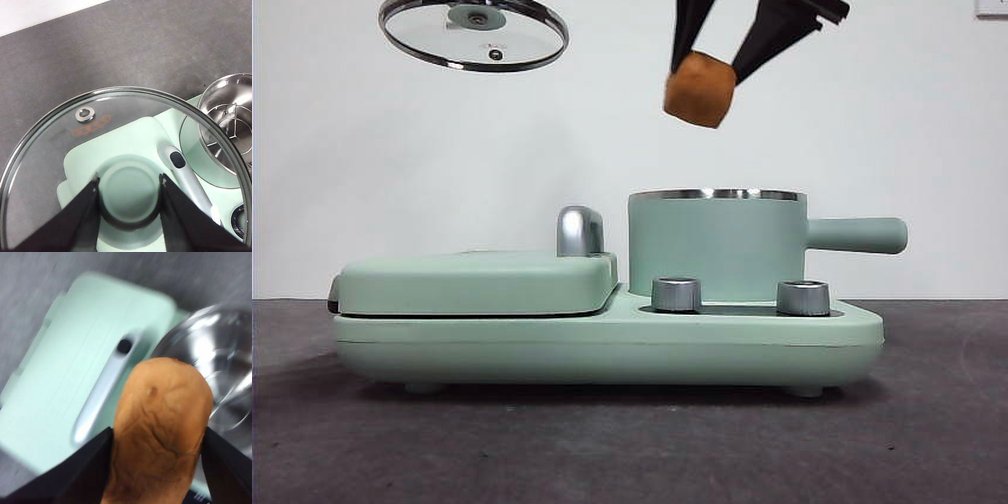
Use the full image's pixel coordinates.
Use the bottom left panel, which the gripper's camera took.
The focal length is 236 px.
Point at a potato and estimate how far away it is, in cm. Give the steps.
Location: (161, 426)
Edges: (113, 425), (200, 446)
Size in pixels = √((200 − 113)² + (446 − 425)²) = 89 px
True size ≈ 4.0 cm
Distance from the camera = focal length × true size ÷ size in pixels = 236 × 4.0 ÷ 89 = 10.6 cm
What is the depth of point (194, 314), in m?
0.218
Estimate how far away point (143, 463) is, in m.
0.102
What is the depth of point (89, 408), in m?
0.241
